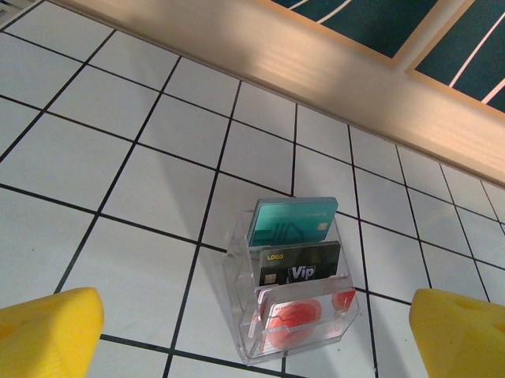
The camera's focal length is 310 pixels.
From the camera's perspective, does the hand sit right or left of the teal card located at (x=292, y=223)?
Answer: left
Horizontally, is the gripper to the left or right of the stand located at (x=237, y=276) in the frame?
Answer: right
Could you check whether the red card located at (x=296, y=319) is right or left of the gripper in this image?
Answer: right
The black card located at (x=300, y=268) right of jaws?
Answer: yes
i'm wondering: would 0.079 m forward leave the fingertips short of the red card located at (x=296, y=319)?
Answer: yes
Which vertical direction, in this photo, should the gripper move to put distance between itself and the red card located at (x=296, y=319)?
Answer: up
